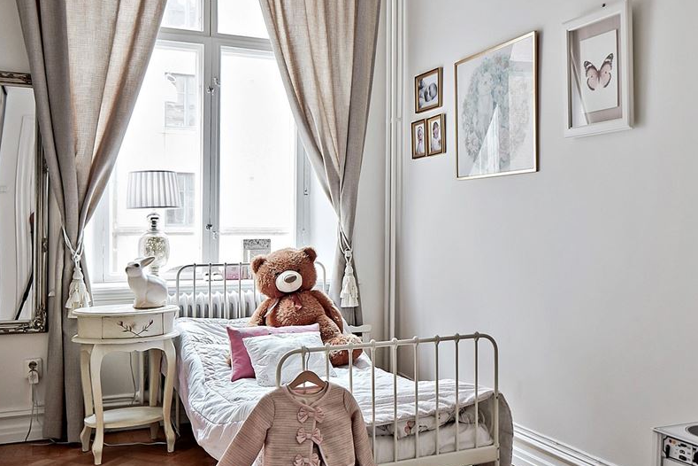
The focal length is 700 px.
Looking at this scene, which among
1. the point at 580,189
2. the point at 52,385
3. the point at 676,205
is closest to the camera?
the point at 676,205

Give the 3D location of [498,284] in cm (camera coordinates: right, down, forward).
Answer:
(77, 26, 354)

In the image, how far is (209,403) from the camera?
2965mm

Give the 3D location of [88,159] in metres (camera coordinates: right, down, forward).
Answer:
(-1.42, -0.40, 3.89)

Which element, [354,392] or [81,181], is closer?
[354,392]

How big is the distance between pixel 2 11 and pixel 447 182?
259 centimetres

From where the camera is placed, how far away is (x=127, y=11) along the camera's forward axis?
397 centimetres

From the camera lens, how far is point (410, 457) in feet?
8.34

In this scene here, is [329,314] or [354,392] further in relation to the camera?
[329,314]

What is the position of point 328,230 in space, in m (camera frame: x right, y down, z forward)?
(-0.13, -0.01, 4.55)

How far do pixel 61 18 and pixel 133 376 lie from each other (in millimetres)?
2014

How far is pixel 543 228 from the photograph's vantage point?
3.18 meters

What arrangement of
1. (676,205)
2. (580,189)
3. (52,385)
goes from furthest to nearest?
(52,385) → (580,189) → (676,205)

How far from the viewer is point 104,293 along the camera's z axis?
4027 millimetres

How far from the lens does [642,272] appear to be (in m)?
2.62

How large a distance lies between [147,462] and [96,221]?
56.7 inches

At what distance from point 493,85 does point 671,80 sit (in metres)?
1.17

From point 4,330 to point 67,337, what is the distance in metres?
0.32

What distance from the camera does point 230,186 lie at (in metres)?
4.47

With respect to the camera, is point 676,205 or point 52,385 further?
point 52,385

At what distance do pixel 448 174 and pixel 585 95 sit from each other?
48.4 inches

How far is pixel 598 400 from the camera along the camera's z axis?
2.84 meters

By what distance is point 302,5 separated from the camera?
4.33m
